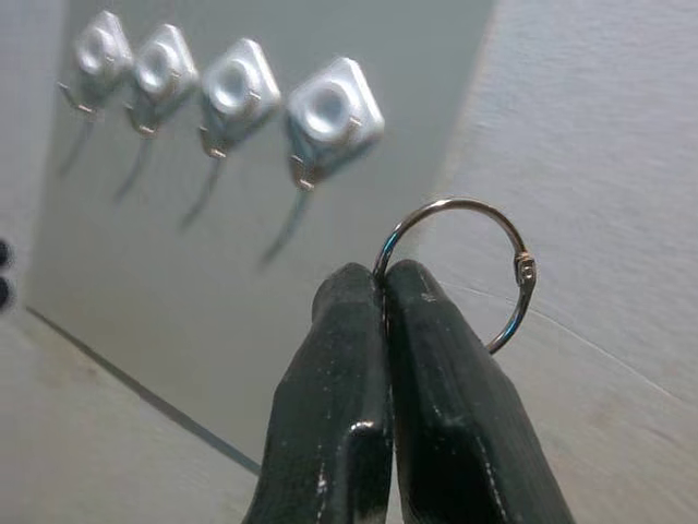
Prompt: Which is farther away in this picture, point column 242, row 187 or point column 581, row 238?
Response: Point column 242, row 187 lies farther out.

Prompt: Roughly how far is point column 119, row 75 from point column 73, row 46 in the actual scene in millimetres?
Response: Approximately 54 millimetres.

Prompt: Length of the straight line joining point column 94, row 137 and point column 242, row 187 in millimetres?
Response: It's about 133 millimetres.

